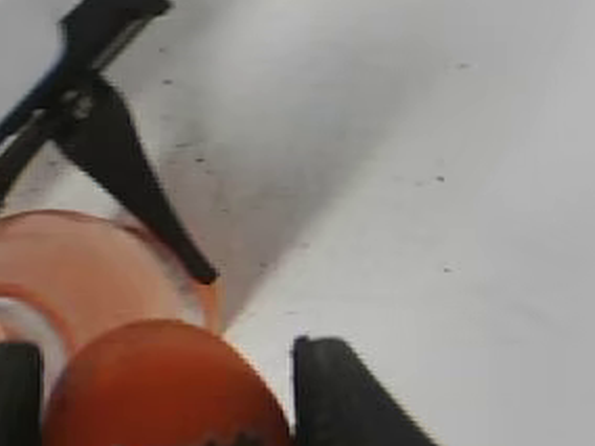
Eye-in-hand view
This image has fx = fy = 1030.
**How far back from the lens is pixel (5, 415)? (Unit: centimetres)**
About 9.6 cm.

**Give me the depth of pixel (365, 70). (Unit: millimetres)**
About 407 mm.

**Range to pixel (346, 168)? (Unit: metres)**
About 0.406 m.

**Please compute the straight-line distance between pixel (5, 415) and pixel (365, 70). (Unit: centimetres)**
About 32.5 cm.

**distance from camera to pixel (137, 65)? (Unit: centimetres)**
About 40.7 cm.

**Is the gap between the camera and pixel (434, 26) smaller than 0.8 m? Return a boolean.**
True

